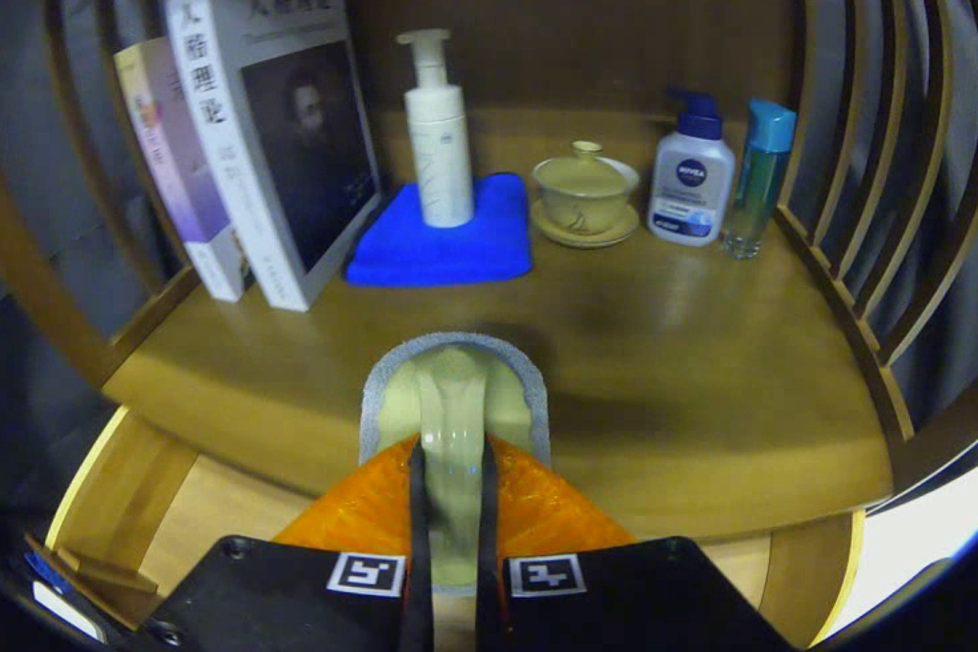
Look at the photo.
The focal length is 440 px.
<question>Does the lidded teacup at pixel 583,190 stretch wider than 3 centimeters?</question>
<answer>yes</answer>
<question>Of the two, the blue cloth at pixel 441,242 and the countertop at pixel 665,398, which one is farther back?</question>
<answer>the blue cloth</answer>
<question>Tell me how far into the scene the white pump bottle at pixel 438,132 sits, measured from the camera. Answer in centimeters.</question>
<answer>30.2 centimeters</answer>
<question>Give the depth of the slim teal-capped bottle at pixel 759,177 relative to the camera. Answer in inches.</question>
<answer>9.9 inches</answer>
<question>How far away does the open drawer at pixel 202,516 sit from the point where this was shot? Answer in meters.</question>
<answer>0.251 meters</answer>
